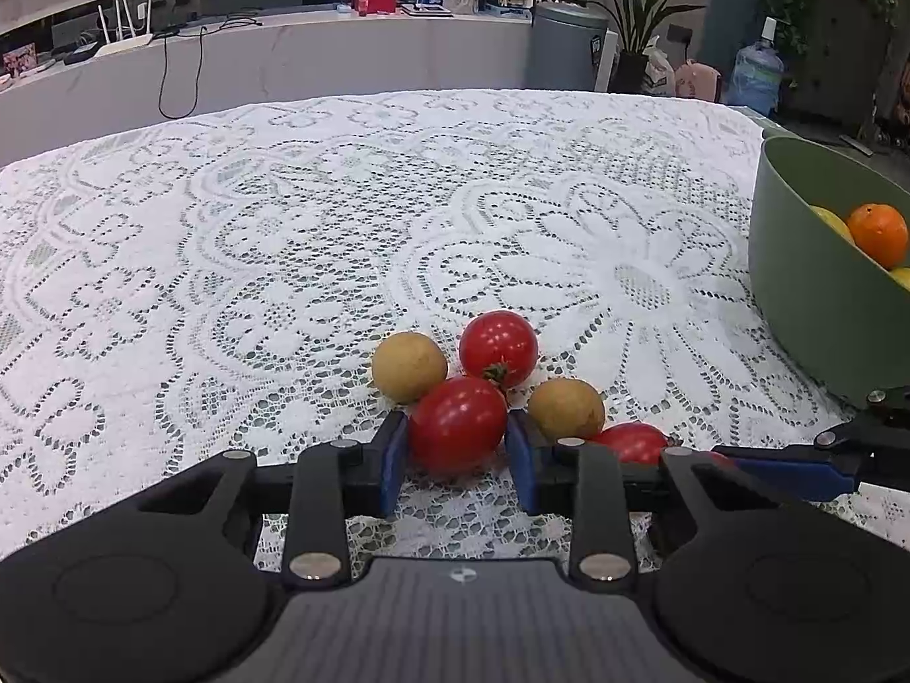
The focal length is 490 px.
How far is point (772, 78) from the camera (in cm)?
192.3
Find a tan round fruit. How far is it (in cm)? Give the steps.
Pixel: (410, 363)
Opposite edges: (377, 387), (435, 344)
Apparent size = √((435 − 377)² + (387 − 344)²) = 72 px
Actual size ≈ 2.6 cm
Distance = focal length × actual size ÷ apparent size = 490 × 2.6 ÷ 72 = 17.7 cm
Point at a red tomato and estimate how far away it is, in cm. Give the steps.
Pixel: (497, 345)
Opposite edges: (463, 333), (537, 360)
Apparent size = √((537 − 463)² + (360 − 333)²) = 79 px
Actual size ≈ 2.9 cm
Distance = focal length × actual size ÷ apparent size = 490 × 2.9 ÷ 79 = 18.0 cm
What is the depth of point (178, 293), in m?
0.21
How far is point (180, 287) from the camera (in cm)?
21.7
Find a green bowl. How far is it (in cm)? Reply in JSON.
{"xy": [857, 330], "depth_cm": 16.0}
